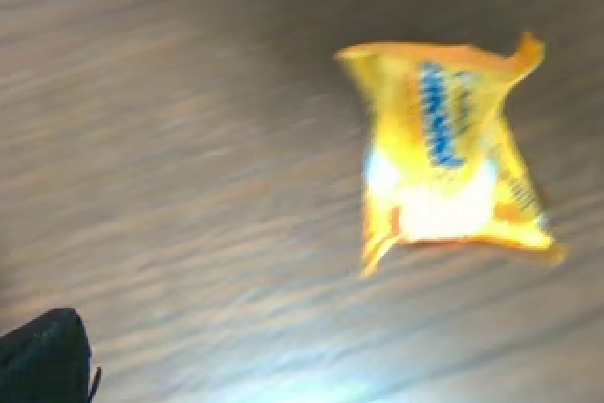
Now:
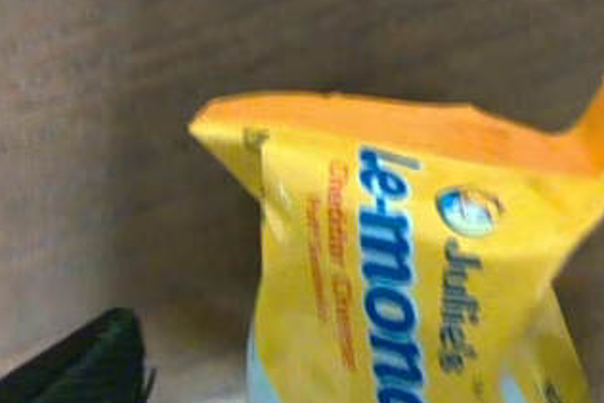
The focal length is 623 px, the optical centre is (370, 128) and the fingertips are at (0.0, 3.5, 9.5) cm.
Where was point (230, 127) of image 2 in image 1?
[360, 53]
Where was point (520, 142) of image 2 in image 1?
[489, 59]
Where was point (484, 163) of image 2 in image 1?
[474, 64]
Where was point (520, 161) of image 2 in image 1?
[489, 64]
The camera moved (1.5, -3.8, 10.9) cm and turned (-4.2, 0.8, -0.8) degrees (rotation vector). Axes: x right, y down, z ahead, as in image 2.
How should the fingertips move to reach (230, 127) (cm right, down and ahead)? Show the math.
Match in image 1: (360, 53)
Lens distortion: small
With the camera's turn undone = (360, 53) rotated by (4.2, -0.8, 0.8) degrees = (353, 6)
Shift in x = 353 - 230 = 123 px
Pixels from centre = 353 - 370 = -17 px
Depth = (focal length × move right - pixels from centre × move ahead) / shift = (623 × 1.5 - (-17) × 10.9) / 123 = (934.5 - (-185.3)) / 123 = 1119.8 / 123 = 9.1 cm
Right of the camera = (x - centre x) × depth / focal length = (230 - 370) × 9.1 / 623 = -2.0 cm
Down from the camera = (y - centre y) × depth / focal length = (127 - 128) × 9.1 / 623 = 0.0 cm
From the fingertips = (right, down, depth) - fingertips = (-2.0, 0.0, 9.1) - (0.0, 3.5, 9.5) = (-2.0, -3.5, -0.4) cm
Would the fingertips close on that exact spot? no
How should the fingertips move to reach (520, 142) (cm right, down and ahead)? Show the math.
Match in image 1: (489, 59)
Lens distortion: small
With the camera's turn undone = (489, 59) rotated by (4.2, -0.8, 0.8) degrees = (483, 14)
Shift in y = 14 - 142 = -128 px
Pixels from centre = 14 - 128 = -114 px
Depth = (focal length × move down - pixels from centre × move ahead) / shift = (623 × (-3.8) - (-114) × 10.9) / (-128) = (-2367.4 - (-1242.6)) / (-128) = -1124.8 / (-128) = 8.8 cm
Right of the camera = (x - centre x) × depth / focal length = (520 - 370) × 8.8 / 623 = 2.1 cm
Down from the camera = (y - centre y) × depth / focal length = (142 - 128) × 8.8 / 623 = 0.2 cm
From the fingertips = (right, down, depth) - fingertips = (2.1, 0.2, 8.8) - (0.0, 3.5, 9.5) = (2.1, -3.3, -0.7) cm
Would the fingertips close on that exact spot? no
